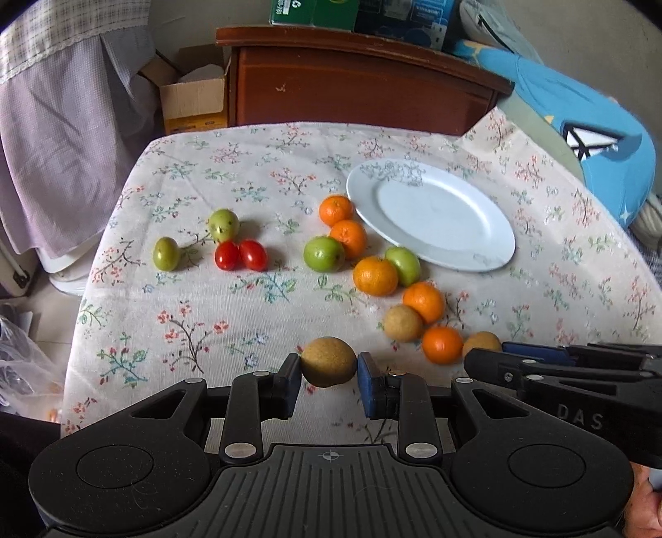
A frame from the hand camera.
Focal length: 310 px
As seen in the photo, which lies farther from the camera: the surface at (231, 40) or the surface at (221, 222)? Return JSON. -> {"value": "surface at (231, 40)"}
how far behind the surface at (261, 210), depth-wise, is the surface at (468, 169) (centimeters)? Return JSON. -> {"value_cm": 13.2}
The surface at (468, 169) and the surface at (425, 152): distance (centimeters)? Return JSON. -> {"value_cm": 7.6}
